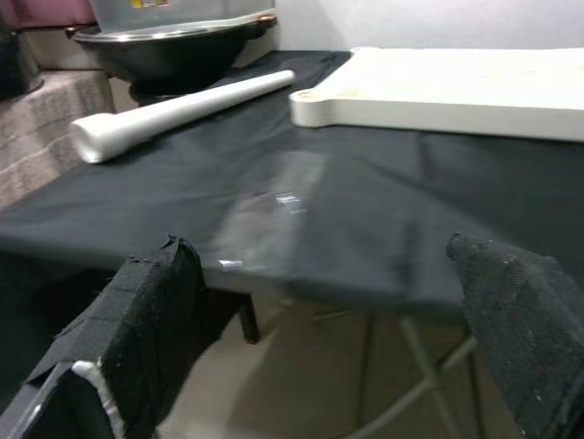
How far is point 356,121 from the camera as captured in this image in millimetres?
513

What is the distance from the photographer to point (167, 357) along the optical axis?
0.264 feet

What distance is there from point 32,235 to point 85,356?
1.183 feet

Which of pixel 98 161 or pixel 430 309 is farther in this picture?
pixel 98 161

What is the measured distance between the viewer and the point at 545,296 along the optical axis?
2.80 inches

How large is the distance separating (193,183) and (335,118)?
214mm

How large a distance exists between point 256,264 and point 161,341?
224 mm

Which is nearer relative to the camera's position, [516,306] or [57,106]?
[516,306]

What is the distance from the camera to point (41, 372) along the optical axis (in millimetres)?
60

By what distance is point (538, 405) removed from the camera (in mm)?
70

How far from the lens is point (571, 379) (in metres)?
0.06

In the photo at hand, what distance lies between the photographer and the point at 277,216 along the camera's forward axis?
1.150 ft

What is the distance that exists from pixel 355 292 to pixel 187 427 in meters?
0.74

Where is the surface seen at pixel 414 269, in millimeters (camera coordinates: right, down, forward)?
(88, 36, 287)

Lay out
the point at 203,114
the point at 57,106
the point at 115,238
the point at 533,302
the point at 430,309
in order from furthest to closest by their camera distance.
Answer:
the point at 57,106 > the point at 203,114 > the point at 115,238 > the point at 430,309 > the point at 533,302

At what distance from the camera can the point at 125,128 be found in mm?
484

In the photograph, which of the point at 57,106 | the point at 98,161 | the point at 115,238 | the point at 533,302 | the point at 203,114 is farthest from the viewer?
the point at 57,106

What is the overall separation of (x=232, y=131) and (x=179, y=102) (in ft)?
0.32

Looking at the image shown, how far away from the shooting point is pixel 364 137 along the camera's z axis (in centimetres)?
48.2

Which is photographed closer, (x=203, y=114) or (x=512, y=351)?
(x=512, y=351)

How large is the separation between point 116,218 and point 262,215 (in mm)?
133

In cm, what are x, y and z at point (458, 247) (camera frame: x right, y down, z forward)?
(4.4, 0.8, 10.6)

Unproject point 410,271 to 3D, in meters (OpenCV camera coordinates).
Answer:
(0.084, 0.037, 0.286)
